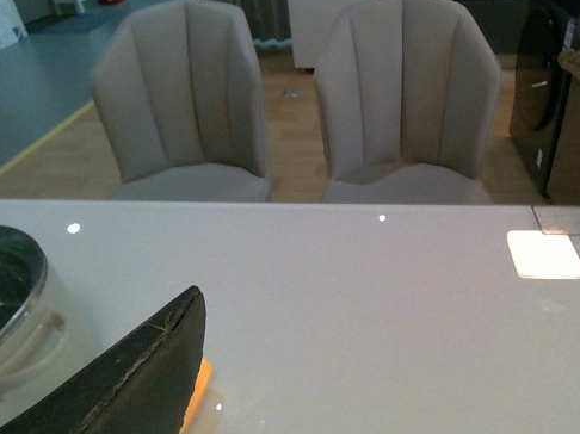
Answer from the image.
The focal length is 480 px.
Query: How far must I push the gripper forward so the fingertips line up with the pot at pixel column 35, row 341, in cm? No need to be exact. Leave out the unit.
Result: 20
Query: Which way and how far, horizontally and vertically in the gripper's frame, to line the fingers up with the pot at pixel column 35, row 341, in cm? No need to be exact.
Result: left by 28, down by 23
